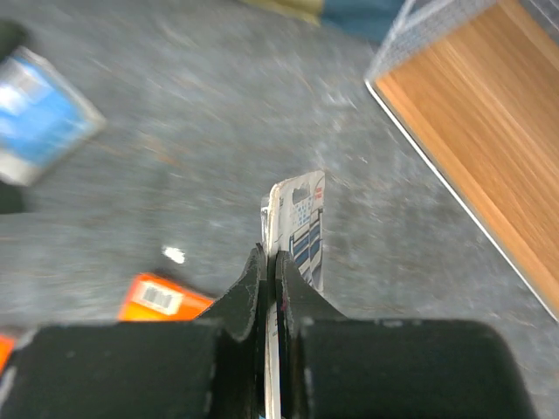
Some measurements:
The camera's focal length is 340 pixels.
Input: Tell me which of pixel column 408, row 375 and pixel column 448, row 246 is more distant from the lens.
Output: Pixel column 448, row 246.
Input: how far away is pixel column 169, row 188 from pixel column 430, row 92
Output: 0.278 meters.
Input: Please tell me the depth of pixel column 77, row 139 as seen from the camera.
Output: 0.337 meters.
Input: In this picture, how far from the camera is pixel column 452, row 374?
Output: 0.030 meters.
Input: Along the viewing direction, how far away is pixel column 539, row 281?
Output: 0.313 meters.
